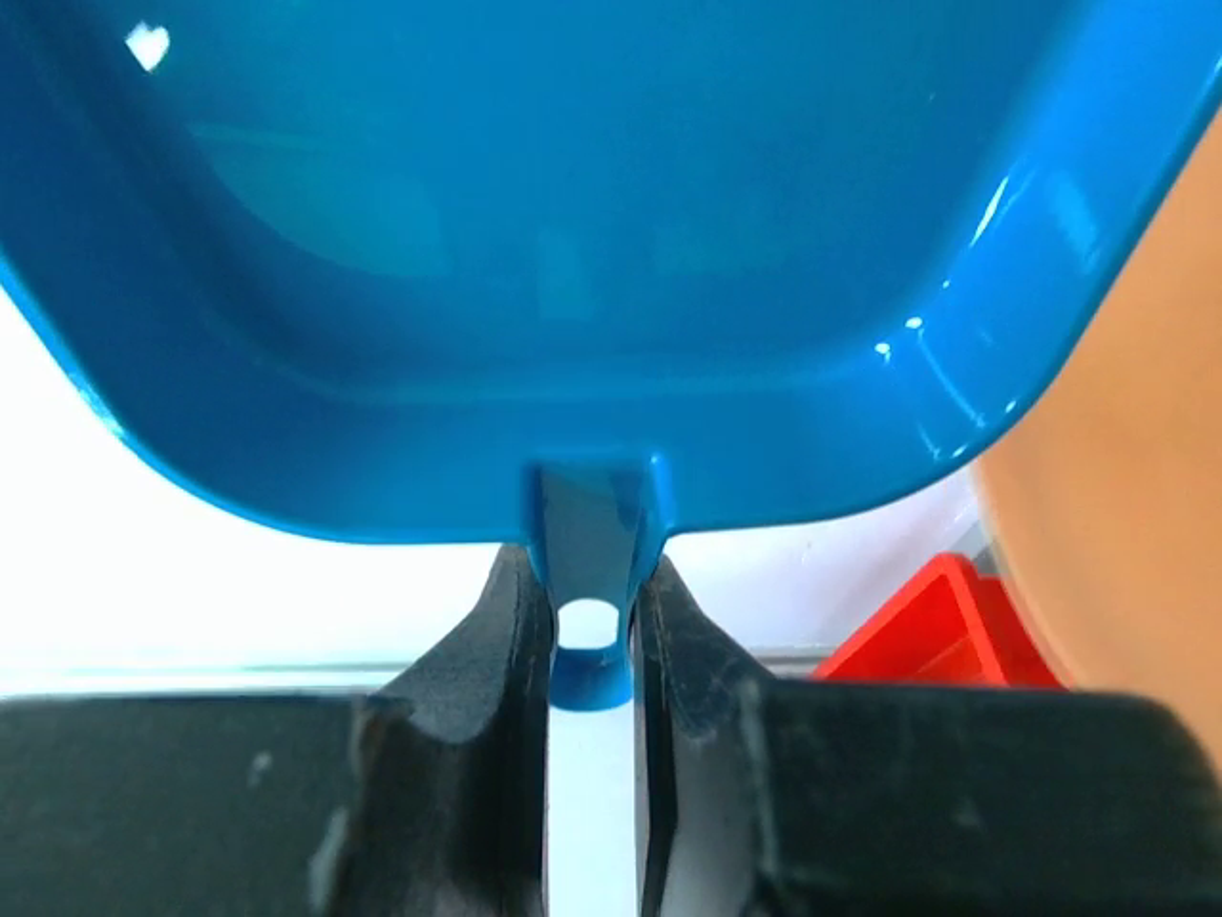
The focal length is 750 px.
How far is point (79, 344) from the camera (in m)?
0.08
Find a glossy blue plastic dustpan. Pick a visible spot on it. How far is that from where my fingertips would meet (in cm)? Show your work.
Where the fingertips would meet: at (595, 554), depth ≈ 14.9 cm
Glossy blue plastic dustpan: at (587, 281), depth ≈ 10.6 cm
Forward = object depth − fingertip depth = 10.6 − 14.9 = -4.3 cm
Right of the fingertips ≈ 0.0 cm
Down from the fingertips ≈ -4.4 cm
Distance = √(forward² + right² + down²) = √((-4.3)² + 0.0² + (-4.4)²) = 6.2 cm
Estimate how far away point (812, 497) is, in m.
0.11
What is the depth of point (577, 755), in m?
0.69
